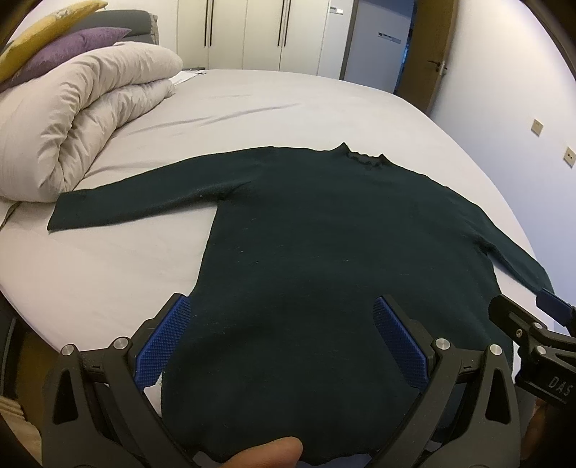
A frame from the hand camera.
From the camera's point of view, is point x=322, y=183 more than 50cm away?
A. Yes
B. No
B
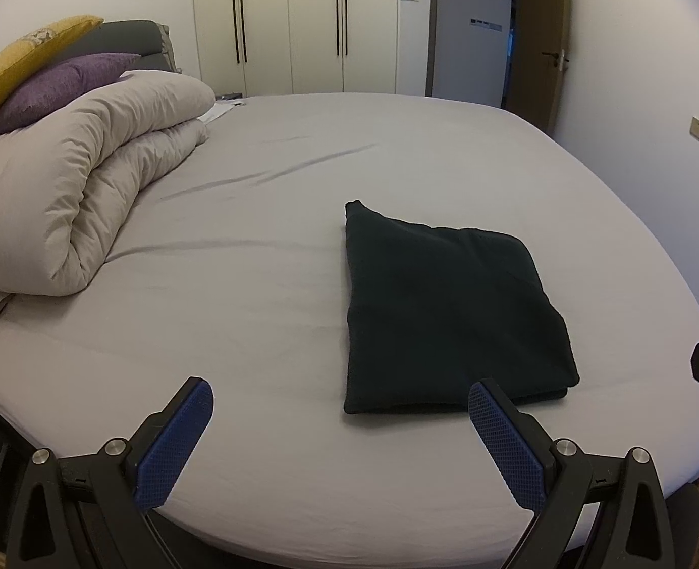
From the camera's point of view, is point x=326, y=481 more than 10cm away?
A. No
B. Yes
B
